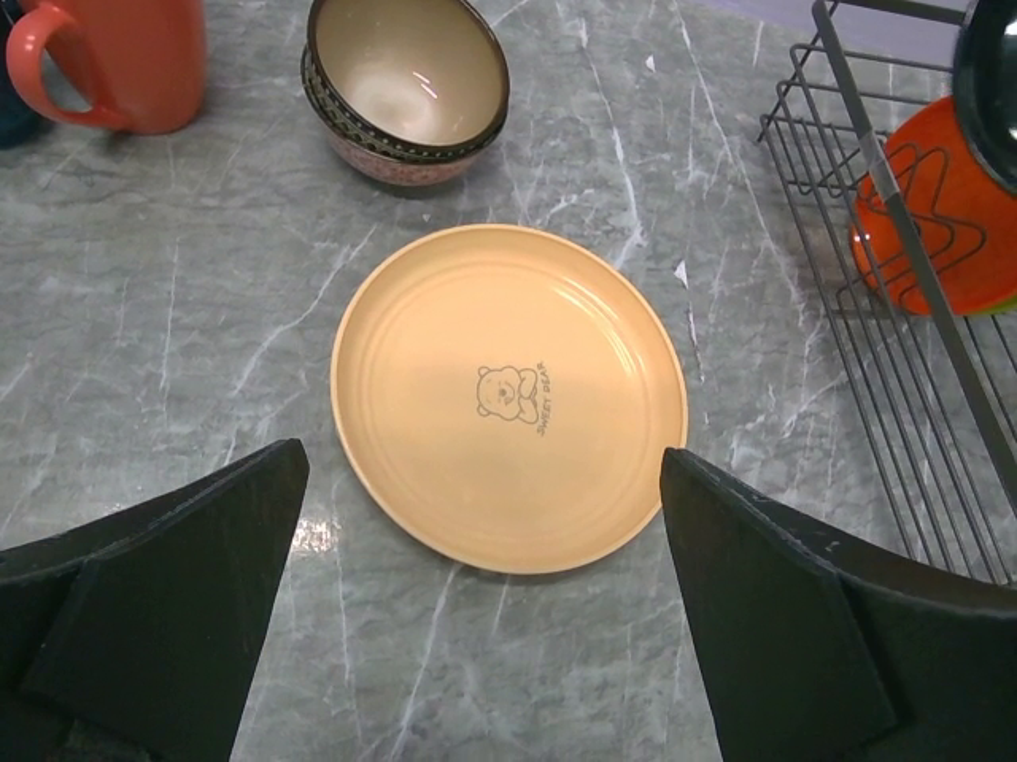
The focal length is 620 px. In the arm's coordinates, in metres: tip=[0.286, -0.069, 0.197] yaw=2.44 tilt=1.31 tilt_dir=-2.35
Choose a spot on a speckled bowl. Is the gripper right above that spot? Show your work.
Speckled bowl: pixel (358, 150)
Spot straight below the gripper: (388, 562)
Error right in the picture ≈ -0.043 m
Error up in the picture ≈ 0.202 m
Picture right, in the arm's axes = (cos(yaw), sin(yaw)) = (cos(2.44), sin(2.44)) = (-0.764, 0.645)
Picture up, in the arm's axes = (-sin(yaw), cos(yaw)) = (-0.645, -0.764)
Move = error right × picture right + error up × picture up = -0.043 × (-0.764, 0.645) + 0.202 × (-0.645, -0.764) = (-0.097, -0.182) m
Target = tip + move = (0.286, -0.069) + (-0.097, -0.182) = (0.189, -0.251) m
Distance to move = √((-0.097)² + (-0.182)²) = 0.206 m
Lined up (within 0.02 m)? 0.206 ≥ 0.02, so no
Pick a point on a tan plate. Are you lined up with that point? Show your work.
Tan plate: pixel (510, 405)
Spot straight below the gripper: (388, 562)
Error right in the picture ≈ 0.059 m
Error up in the picture ≈ 0.089 m
Picture right, in the arm's axes = (cos(yaw), sin(yaw)) = (cos(2.44), sin(2.44)) = (-0.764, 0.645)
Picture up, in the arm's axes = (-sin(yaw), cos(yaw)) = (-0.645, -0.764)
Move = error right × picture right + error up × picture up = 0.059 × (-0.764, 0.645) + 0.089 × (-0.645, -0.764) = (-0.102, -0.030) m
Target = tip + move = (0.286, -0.069) + (-0.102, -0.030) = (0.184, -0.099) m
Distance to move = √((-0.102)² + (-0.030)²) = 0.106 m
Lined up (within 0.02 m)? 0.106 ≥ 0.02, so no
